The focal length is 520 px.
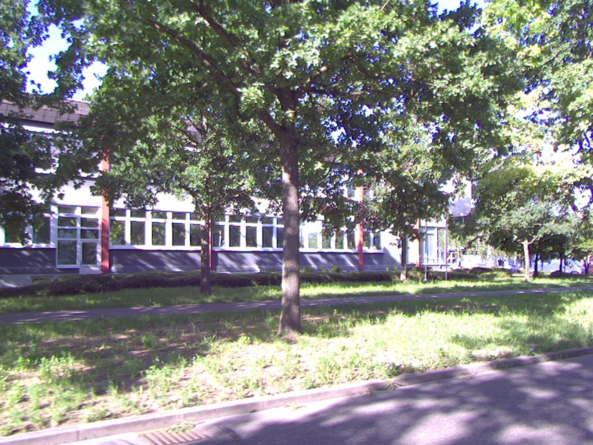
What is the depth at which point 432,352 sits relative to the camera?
801 centimetres

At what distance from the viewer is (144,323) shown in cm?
1034

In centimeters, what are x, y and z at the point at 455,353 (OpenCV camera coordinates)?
(236, 189, 806)

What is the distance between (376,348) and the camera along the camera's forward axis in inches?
312

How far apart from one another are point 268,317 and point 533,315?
6.78 metres

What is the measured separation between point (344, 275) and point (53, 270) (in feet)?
48.3

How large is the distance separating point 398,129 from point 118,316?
741cm

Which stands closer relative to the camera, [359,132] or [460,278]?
[359,132]

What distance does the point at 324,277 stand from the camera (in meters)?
26.4

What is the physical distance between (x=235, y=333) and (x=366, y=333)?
2273 millimetres

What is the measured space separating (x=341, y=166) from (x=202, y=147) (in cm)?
758

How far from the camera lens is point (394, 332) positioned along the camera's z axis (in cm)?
899

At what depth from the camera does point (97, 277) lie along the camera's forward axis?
64.5 ft

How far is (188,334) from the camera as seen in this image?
9.02 meters

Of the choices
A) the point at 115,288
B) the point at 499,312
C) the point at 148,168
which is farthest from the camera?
the point at 115,288

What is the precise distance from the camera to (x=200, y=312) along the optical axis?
12.1 metres

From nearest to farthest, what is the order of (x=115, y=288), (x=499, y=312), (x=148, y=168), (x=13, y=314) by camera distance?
1. (x=13, y=314)
2. (x=499, y=312)
3. (x=148, y=168)
4. (x=115, y=288)

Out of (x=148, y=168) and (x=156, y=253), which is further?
(x=156, y=253)

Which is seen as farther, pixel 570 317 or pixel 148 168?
pixel 148 168

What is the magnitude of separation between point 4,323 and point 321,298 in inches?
366

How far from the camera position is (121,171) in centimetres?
1740

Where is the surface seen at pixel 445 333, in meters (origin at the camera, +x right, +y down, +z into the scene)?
(2.66, 1.96, 9.73)

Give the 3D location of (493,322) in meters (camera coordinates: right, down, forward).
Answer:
(3.88, 1.94, 10.83)
